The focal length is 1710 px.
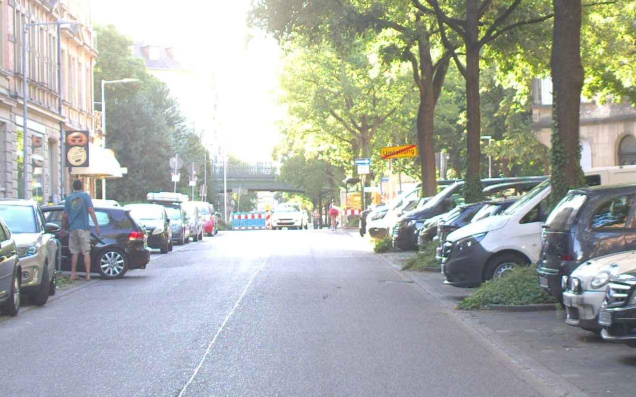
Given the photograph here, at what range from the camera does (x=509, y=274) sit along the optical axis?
24.2 meters

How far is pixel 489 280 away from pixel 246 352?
8531 millimetres

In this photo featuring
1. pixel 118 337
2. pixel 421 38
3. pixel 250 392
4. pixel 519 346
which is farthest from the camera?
pixel 421 38

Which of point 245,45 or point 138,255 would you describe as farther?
point 245,45

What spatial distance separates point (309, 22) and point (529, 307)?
3103 centimetres

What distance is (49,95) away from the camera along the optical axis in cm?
6012

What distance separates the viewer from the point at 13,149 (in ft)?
171

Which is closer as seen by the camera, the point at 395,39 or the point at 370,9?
the point at 370,9

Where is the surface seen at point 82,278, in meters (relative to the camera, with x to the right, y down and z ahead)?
(-4.38, 1.48, 31.95)

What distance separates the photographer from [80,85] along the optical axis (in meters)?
67.9

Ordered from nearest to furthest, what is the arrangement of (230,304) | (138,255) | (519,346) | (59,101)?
1. (519,346)
2. (230,304)
3. (138,255)
4. (59,101)

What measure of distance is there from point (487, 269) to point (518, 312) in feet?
9.52

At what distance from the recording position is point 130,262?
34.0m

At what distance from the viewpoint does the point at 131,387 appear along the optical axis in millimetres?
13947

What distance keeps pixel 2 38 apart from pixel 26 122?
4.68 m

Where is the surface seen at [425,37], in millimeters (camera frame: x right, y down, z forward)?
(2750, -4113, 44022)

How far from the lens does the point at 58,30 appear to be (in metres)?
62.3

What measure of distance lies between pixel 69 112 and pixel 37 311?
39.7 meters

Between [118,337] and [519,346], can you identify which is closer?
[519,346]

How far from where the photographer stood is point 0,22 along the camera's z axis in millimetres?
50901

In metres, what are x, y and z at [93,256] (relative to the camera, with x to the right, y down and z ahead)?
(-4.39, 1.12, 33.62)

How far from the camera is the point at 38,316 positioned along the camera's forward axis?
22927 millimetres

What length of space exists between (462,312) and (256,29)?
2614cm
